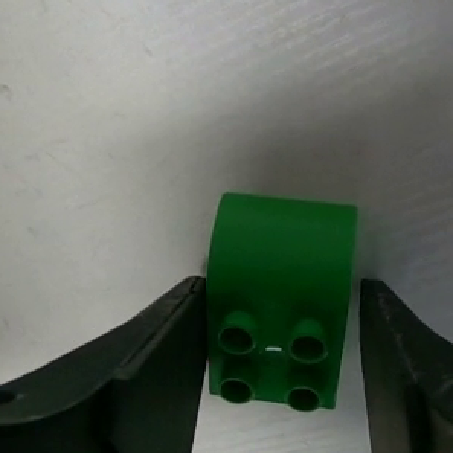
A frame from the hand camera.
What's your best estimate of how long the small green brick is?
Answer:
1.9 inches
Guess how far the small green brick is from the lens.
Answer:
5.1 inches
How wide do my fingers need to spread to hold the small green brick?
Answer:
1.2 inches
